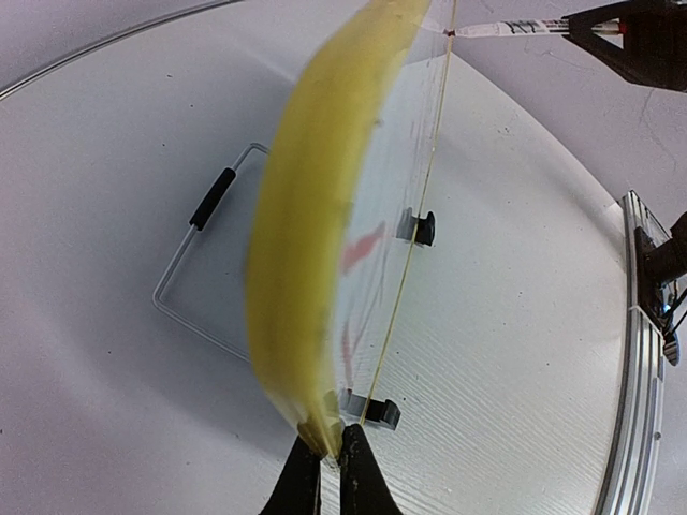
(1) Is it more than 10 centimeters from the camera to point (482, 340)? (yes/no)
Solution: yes
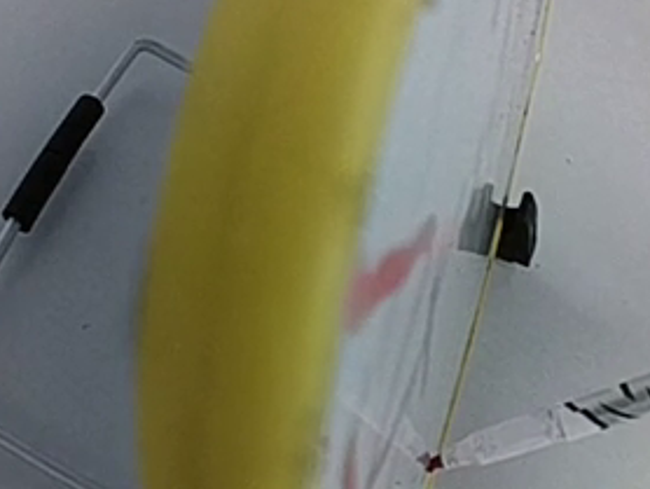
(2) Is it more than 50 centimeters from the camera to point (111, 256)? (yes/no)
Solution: no
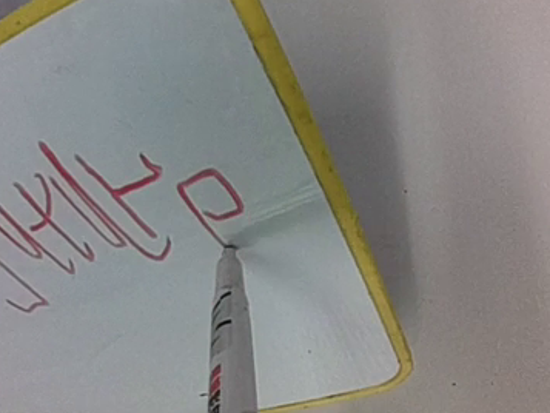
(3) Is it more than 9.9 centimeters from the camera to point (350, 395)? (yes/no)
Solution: yes
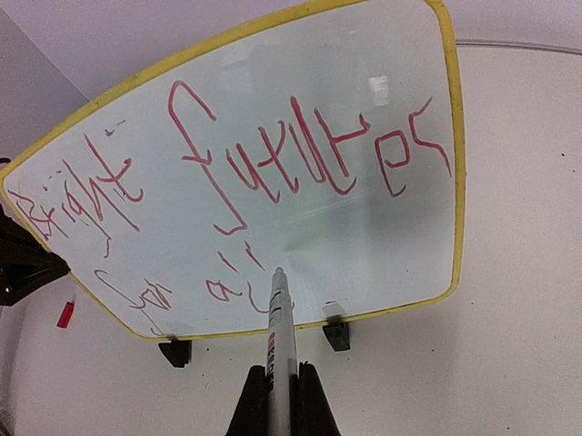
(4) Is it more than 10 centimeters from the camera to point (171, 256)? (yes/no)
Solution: yes
